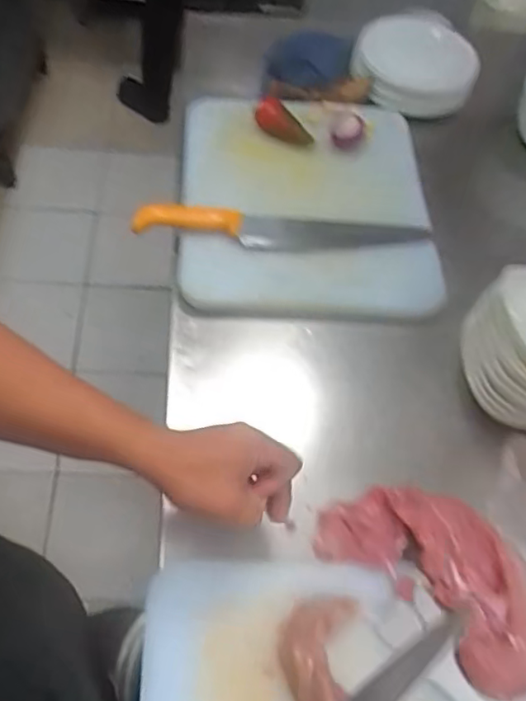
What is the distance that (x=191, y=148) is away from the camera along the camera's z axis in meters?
1.009

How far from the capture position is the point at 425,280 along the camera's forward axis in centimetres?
77.2

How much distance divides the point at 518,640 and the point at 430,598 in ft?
0.252

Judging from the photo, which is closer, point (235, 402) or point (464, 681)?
point (464, 681)

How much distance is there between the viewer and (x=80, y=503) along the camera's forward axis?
1.466 m

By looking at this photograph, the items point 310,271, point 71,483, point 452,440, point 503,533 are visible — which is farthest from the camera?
point 71,483

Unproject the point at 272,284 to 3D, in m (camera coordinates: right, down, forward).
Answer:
(0.011, -0.087, 0.772)

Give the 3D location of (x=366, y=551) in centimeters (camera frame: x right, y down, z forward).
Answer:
(10.1, 20.0, 58.6)

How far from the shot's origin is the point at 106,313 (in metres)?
1.816

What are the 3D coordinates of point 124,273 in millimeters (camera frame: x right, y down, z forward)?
(-435, -241, 1798)

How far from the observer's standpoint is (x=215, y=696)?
49.3 cm

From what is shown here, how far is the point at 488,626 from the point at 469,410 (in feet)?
0.796

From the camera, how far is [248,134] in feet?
3.017

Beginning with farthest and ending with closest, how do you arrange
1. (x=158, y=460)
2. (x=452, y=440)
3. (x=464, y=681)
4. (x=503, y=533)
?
(x=452, y=440)
(x=503, y=533)
(x=464, y=681)
(x=158, y=460)

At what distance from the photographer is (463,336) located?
0.700 meters

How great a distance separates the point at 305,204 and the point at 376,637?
72.5 centimetres

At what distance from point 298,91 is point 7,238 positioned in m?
1.284

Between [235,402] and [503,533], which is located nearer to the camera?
[503,533]

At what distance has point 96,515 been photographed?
146.6 centimetres

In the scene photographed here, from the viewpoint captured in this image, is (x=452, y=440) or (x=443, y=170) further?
(x=443, y=170)

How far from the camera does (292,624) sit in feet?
1.710

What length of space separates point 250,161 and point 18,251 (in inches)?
45.50

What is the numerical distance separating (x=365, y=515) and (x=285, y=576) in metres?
0.109
